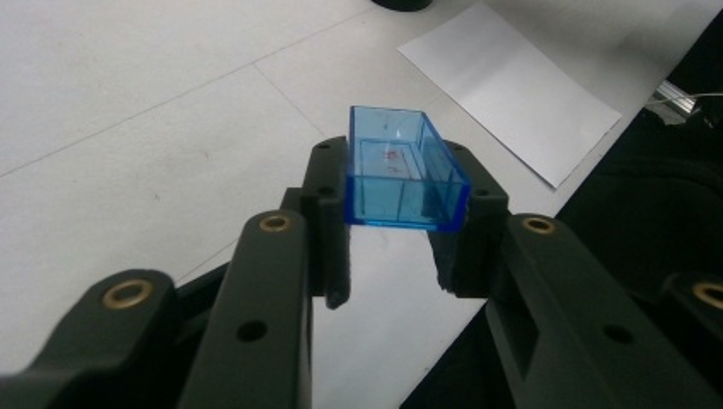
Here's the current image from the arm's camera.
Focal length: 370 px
Estimate how far from the lens pixel <670, 145> is. -> 313 millimeters
Which is more close to camera, pixel <507, 300> or pixel <708, 207>? -> pixel <507, 300>
depth from camera for pixel <283, 86> -> 231 millimeters
Depth comparison between pixel <374, 275> and pixel <152, 290>: which is farther? -> pixel <374, 275>
Say the depth of pixel <476, 183>. -> 93 millimeters
What is the Euclidean distance between pixel <152, 290> and pixel <708, 207>? -> 312 millimeters
